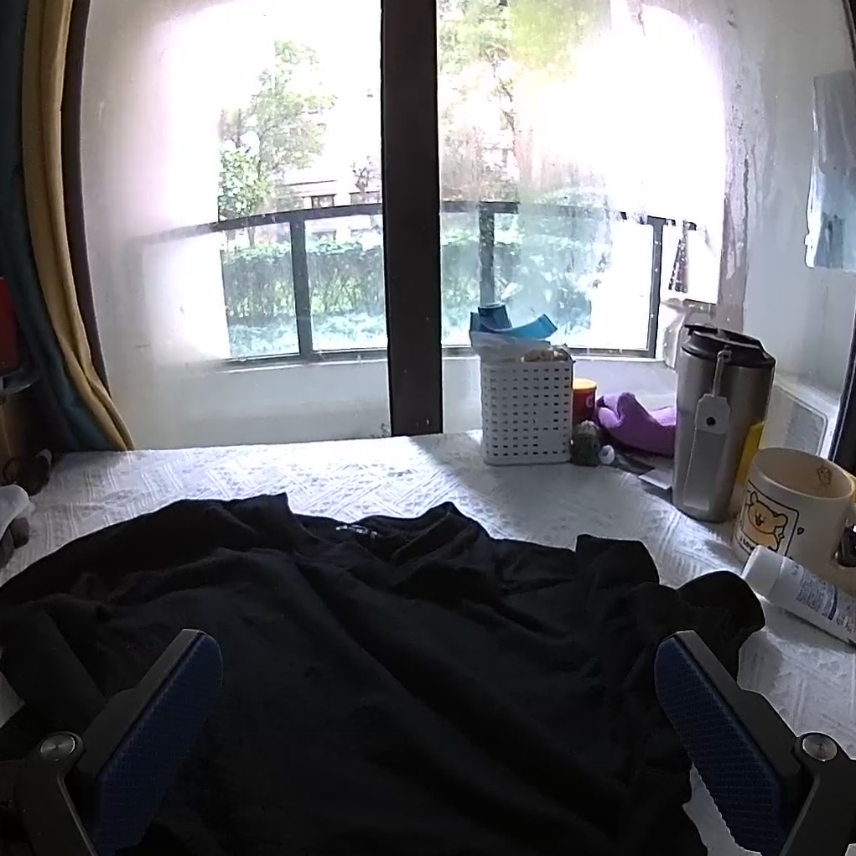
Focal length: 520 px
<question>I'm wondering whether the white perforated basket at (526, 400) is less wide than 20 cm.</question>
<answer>yep</answer>
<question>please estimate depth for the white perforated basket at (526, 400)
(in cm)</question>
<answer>Close to 52.5 cm.</answer>
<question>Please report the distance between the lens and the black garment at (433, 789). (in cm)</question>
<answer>Somewhere near 21.8 cm.</answer>
